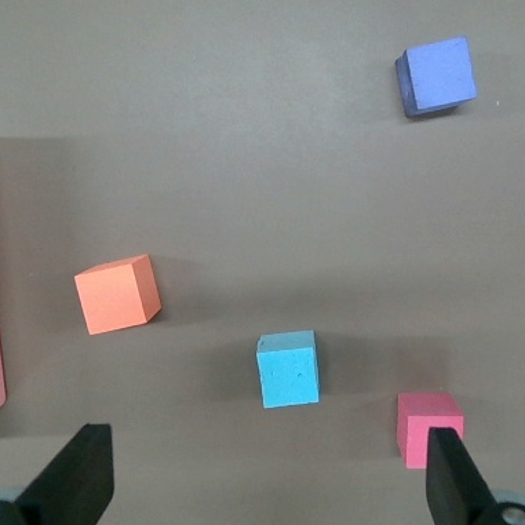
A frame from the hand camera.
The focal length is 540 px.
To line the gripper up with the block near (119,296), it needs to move 17.6 centimeters to the left.
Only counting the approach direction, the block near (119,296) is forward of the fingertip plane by 36.4 centimeters.
